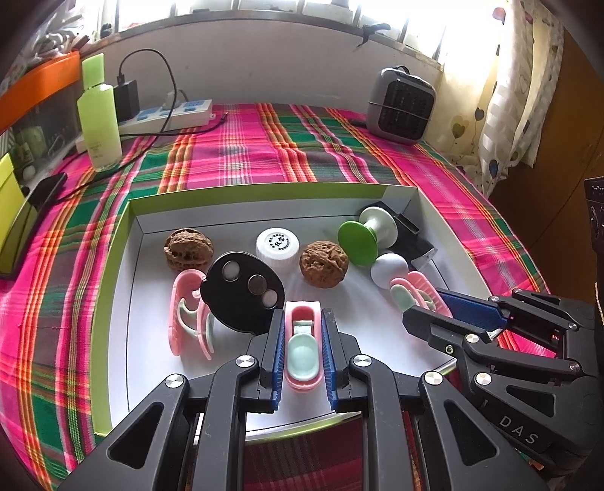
The distance from the camera to the white tray seen at [242, 188] is 15 centimetres.
The green-and-white spool seen at [363, 238] lies at roughly 15 centimetres from the camera.
The distance from the camera to the white cap seen at [278, 245] is 14 centimetres.
Looking at the power strip seen at [162, 115] and the black oval disc seen at [242, 291], the one further back is the power strip.
The small grey heater seen at [402, 105] sits 30 centimetres from the camera.
Depth-wise, of point [288, 227] and point [430, 141], the nearer is point [288, 227].
Measured from the camera, point [254, 187] is 15 centimetres away.
